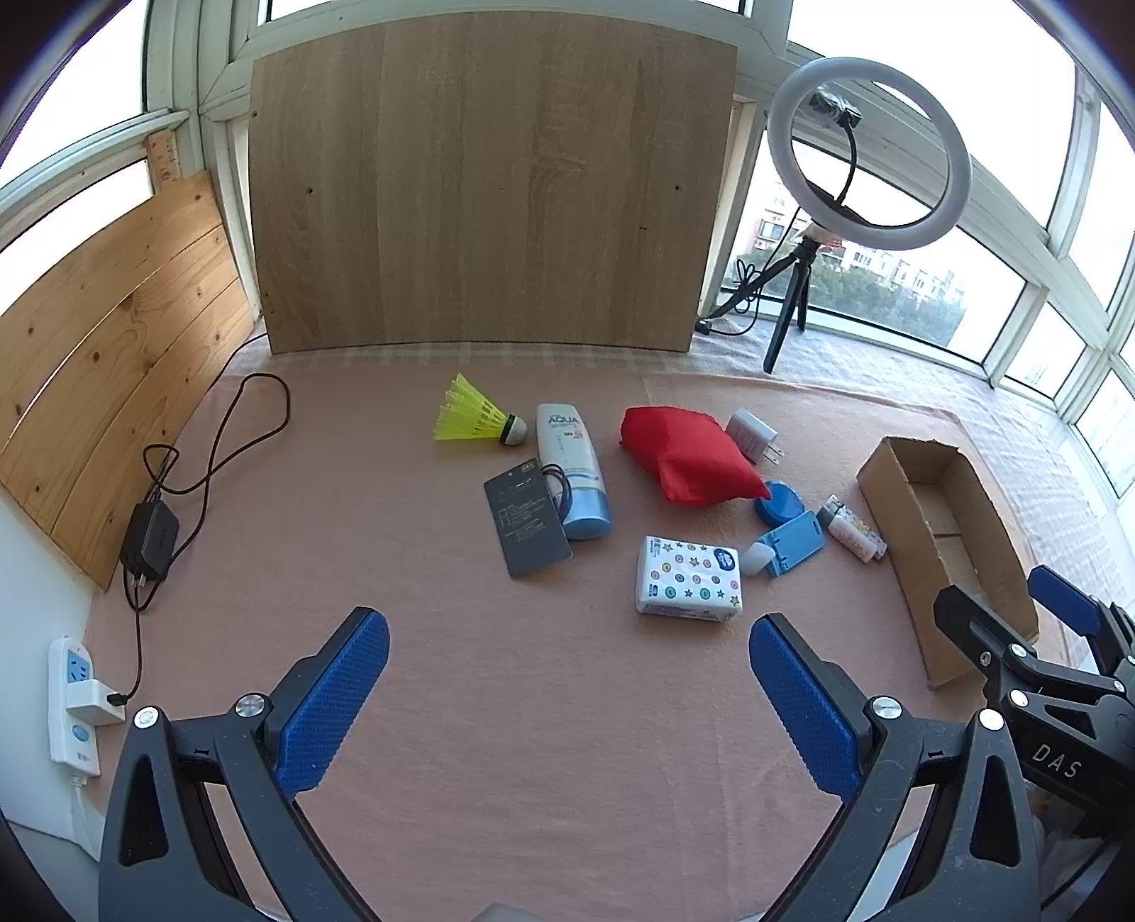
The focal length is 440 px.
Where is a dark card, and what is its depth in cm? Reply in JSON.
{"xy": [530, 530], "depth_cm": 32.4}
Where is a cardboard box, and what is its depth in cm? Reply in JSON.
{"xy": [940, 523], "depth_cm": 37.8}
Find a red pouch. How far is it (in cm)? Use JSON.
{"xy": [699, 465], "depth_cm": 33.2}
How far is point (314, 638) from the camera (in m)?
0.261
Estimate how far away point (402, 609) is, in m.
0.286
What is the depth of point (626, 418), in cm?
38.9
